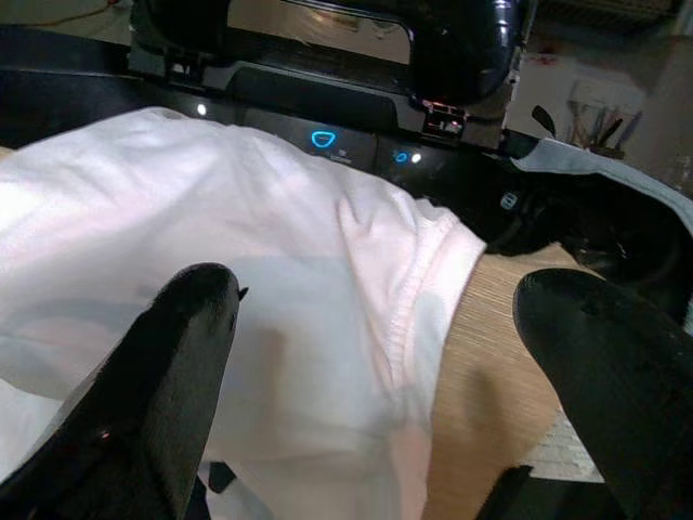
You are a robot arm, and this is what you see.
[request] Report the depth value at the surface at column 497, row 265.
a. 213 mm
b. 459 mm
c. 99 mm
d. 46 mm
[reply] a
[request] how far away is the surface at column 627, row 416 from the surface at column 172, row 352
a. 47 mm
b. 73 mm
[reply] b
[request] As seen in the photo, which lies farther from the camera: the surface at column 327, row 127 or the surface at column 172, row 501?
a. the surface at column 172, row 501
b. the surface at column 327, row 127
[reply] b
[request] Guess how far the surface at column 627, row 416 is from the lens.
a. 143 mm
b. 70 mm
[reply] b
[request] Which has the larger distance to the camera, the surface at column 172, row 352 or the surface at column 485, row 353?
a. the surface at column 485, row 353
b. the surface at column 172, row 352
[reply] a
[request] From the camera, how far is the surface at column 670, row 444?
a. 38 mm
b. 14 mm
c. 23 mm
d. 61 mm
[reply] d
